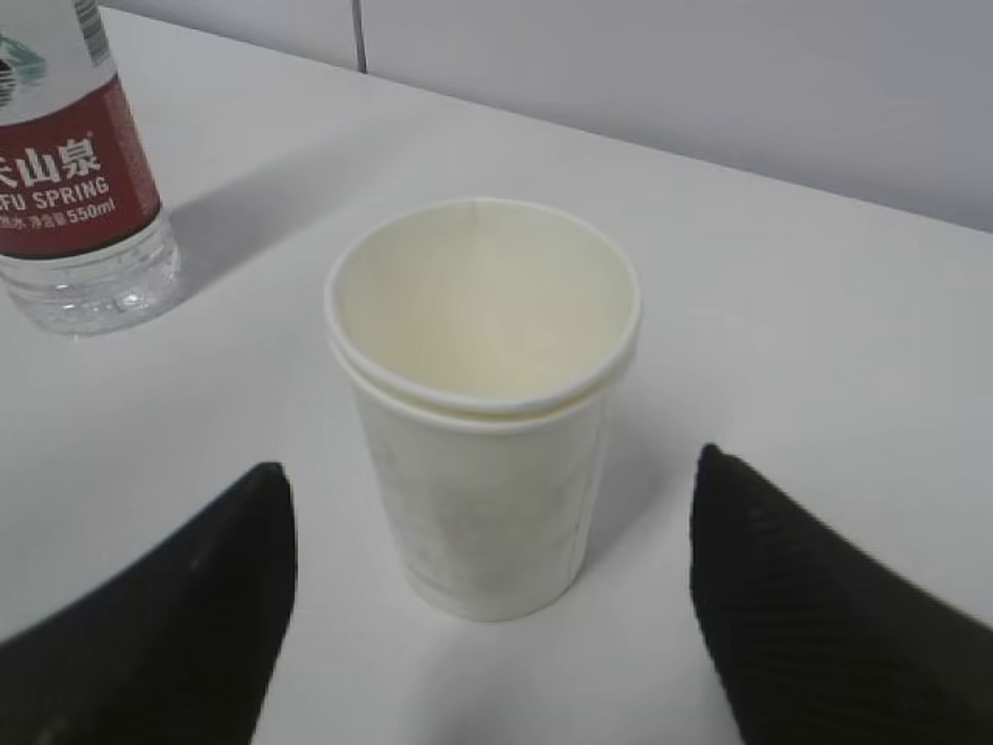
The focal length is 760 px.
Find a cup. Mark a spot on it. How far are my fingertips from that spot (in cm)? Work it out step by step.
Where the fingertips would meet: at (492, 504), depth ≈ 12.1 cm
Cup: at (484, 317), depth ≈ 21.7 cm
Forward = object depth − fingertip depth = 21.7 − 12.1 = 9.6 cm
Right of the fingertips ≈ -0.3 cm
Down from the fingertips ≈ -3.3 cm
Distance = √(forward² + right² + down²) = √(9.6² + (-0.3)² + (-3.3)²) = 10.2 cm
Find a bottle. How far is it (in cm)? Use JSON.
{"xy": [87, 247], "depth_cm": 27.3}
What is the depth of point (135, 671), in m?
0.069
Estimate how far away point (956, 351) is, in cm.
27.8
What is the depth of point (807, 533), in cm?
9.3
